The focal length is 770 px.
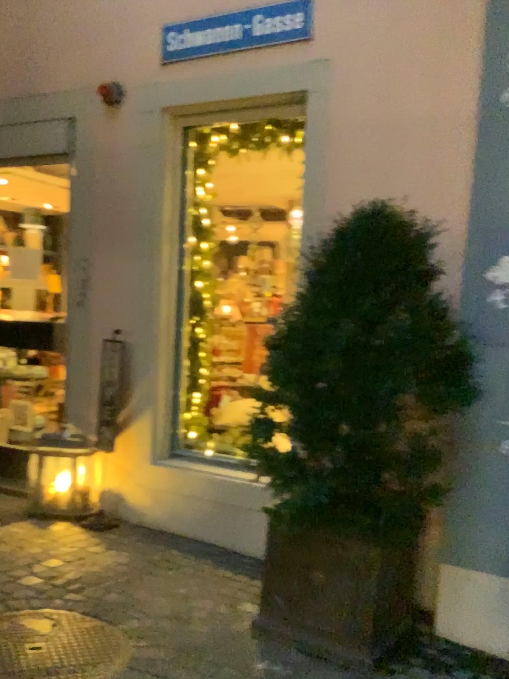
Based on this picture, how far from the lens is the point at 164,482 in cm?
449

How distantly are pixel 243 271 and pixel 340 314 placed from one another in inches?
64.9

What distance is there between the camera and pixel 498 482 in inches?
128

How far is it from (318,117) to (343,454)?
6.29 feet

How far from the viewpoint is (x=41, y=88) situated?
4.77m

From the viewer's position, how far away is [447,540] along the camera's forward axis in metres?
3.31

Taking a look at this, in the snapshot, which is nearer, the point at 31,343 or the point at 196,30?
the point at 196,30

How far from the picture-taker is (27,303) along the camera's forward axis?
4.80 m

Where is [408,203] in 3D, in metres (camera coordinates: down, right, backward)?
(-0.64, 0.72, -3.63)

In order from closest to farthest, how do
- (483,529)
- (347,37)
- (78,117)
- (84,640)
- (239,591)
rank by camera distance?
(84,640) → (483,529) → (239,591) → (347,37) → (78,117)

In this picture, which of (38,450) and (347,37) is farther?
(38,450)

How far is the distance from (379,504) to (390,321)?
2.27 ft

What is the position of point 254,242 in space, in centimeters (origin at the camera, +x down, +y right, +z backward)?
(-55, 0, -441)

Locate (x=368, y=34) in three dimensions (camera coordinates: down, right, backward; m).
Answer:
(-1.46, 0.55, -3.75)

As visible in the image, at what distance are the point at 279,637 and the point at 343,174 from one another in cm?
218

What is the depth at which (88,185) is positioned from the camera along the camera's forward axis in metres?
4.70

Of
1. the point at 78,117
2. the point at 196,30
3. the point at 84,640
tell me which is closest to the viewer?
the point at 84,640

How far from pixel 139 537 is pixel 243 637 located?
1.40m

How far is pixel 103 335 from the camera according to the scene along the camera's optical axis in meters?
4.63

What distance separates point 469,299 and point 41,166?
9.14ft

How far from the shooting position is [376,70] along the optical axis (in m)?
3.73

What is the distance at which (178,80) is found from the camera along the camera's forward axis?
14.2 feet
